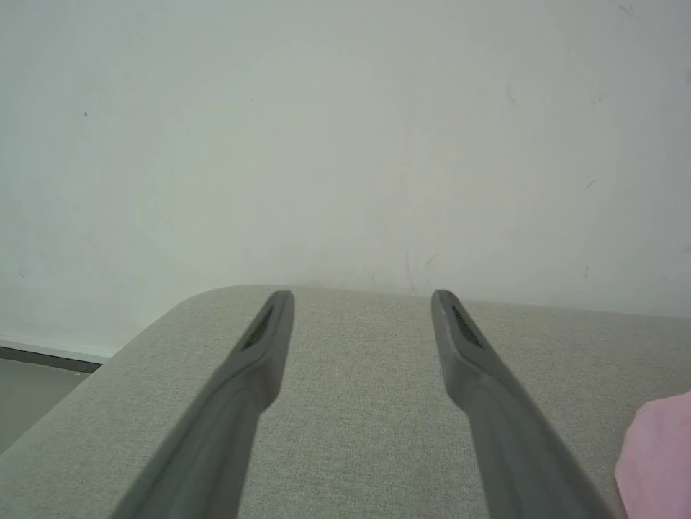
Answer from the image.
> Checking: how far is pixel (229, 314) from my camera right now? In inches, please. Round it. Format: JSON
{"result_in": 17}
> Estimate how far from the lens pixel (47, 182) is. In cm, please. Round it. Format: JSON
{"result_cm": 67}
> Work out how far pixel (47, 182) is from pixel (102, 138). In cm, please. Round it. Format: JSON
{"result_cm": 18}
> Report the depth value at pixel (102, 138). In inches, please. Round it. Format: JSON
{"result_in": 24}
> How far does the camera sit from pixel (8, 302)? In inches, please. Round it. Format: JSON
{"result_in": 35}
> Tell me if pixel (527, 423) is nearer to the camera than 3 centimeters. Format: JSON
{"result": false}
